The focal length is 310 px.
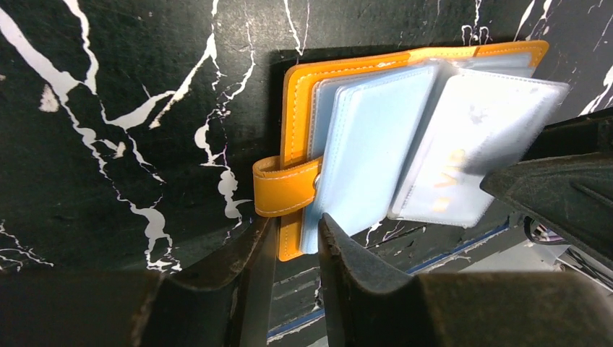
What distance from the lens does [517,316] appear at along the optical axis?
1.21 inches

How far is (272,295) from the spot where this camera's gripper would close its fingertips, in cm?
9.0

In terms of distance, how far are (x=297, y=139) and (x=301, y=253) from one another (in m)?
0.070

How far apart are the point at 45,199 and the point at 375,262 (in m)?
0.108

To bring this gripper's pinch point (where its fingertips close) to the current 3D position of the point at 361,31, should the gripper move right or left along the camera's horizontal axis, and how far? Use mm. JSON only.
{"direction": "right", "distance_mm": 26}

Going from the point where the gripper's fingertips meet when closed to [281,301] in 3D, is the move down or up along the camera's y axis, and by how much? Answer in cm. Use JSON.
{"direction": "down", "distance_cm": 7.1}

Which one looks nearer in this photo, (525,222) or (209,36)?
(209,36)

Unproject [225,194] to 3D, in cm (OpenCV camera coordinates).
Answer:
(-3.3, 0.8, 13.7)

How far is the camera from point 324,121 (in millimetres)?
117

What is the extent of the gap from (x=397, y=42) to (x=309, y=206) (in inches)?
3.12

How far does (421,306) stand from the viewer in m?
0.033

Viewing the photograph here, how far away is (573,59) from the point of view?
8.00 inches

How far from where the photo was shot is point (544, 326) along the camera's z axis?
0.099ft

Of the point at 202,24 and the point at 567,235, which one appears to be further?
the point at 567,235

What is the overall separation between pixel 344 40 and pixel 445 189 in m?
0.104

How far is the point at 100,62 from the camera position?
8.7cm

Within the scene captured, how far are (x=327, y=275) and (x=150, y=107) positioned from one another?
78mm

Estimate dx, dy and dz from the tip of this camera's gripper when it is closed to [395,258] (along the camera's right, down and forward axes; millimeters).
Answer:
(84, 53, 122)

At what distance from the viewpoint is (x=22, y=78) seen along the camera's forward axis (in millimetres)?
81

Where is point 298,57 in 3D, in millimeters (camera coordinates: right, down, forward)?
(-1, -44, 114)

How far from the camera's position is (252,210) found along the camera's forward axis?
151 millimetres

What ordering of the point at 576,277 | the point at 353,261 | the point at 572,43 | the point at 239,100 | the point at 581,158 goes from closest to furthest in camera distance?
the point at 576,277 → the point at 353,261 → the point at 239,100 → the point at 581,158 → the point at 572,43

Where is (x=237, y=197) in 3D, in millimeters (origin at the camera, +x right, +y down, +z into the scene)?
(-29, 9, 141)

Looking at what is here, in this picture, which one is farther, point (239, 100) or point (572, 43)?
point (572, 43)

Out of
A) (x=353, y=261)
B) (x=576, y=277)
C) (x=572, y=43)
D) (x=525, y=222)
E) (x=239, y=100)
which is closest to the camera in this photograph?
(x=576, y=277)

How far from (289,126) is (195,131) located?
0.111ft

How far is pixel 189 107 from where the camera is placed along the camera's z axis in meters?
0.106
